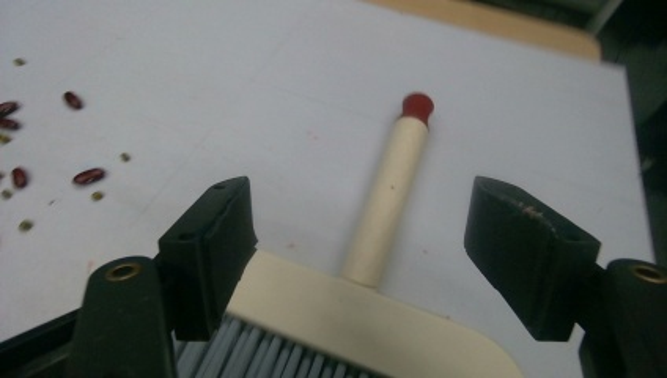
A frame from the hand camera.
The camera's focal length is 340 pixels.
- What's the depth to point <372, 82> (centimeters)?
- 27.1 centimeters.
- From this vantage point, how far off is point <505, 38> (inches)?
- 13.1 inches.
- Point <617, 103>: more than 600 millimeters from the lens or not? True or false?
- False.
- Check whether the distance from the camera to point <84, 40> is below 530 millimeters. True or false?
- True.
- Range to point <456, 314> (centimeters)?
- 17.5 centimeters.
